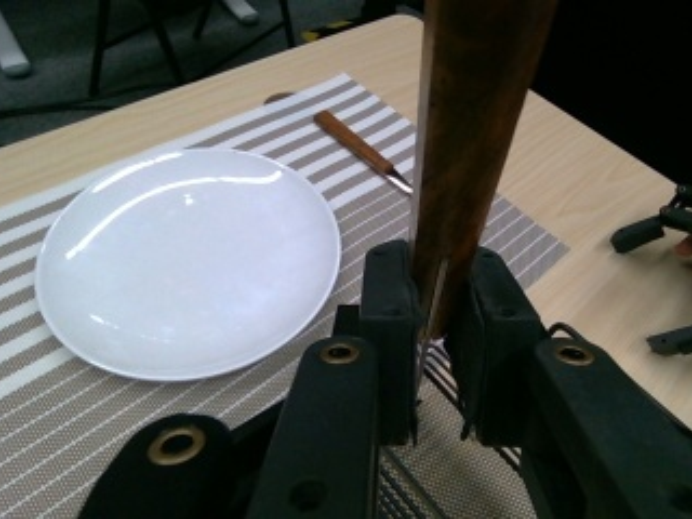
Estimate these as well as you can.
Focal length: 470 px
| the surface at <290, 145> depth estimate (inches) | 17.2 |
| more remote of the surface at <27, 386> and the surface at <59, 141> | surface at <59, 141> |
| nearer to lens (the surface at <498, 312> / the surface at <174, 208>) | surface at <498, 312> |
